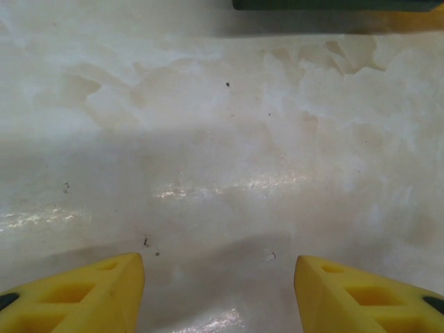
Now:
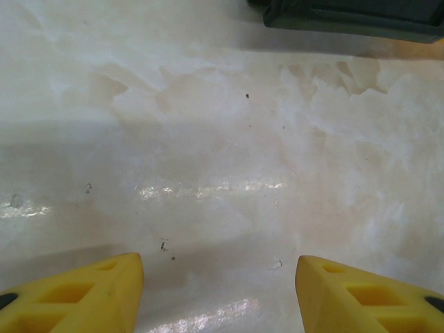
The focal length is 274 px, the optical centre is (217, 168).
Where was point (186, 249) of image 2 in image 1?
[170, 244]
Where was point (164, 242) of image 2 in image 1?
[146, 238]
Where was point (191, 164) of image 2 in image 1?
[172, 158]
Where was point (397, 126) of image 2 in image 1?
[399, 105]
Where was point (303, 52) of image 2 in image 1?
[287, 34]
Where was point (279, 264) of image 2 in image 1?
[273, 256]
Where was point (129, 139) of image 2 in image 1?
[105, 136]
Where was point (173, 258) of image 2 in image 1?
[157, 254]
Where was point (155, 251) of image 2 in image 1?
[138, 247]
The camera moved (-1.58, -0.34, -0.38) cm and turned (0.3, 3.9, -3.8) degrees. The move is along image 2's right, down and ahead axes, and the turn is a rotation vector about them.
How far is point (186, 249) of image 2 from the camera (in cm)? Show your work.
Same point in image 1: (170, 244)
Lens distortion: small
With the camera's turn undone = (170, 244) rotated by (-0.3, -3.9, 3.8) degrees = (145, 243)
Parallax in x = 145 - 186 = -41 px
Pixels from centre = 145 - 217 = -72 px
Depth = (focal length * move right - pixels from centre * move ahead) / parallax = (274 * (-1.58) - (-72) * (-0.38)) / (-41) = (-432.92 - 27.36) / (-41) = -460.28 / (-41) = 11.2 cm
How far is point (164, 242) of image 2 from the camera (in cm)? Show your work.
Same point in image 1: (146, 238)
Lens distortion: small
With the camera's turn undone = (146, 238) rotated by (-0.3, -3.9, 3.8) degrees = (121, 235)
Parallax in x = 121 - 164 = -43 px
Pixels from centre = 121 - 217 = -96 px
Depth = (focal length * move right - pixels from centre * move ahead) / parallax = (274 * (-1.58) - (-96) * (-0.38)) / (-43) = (-432.92 - 36.48) / (-43) = -469.4 / (-43) = 10.9 cm
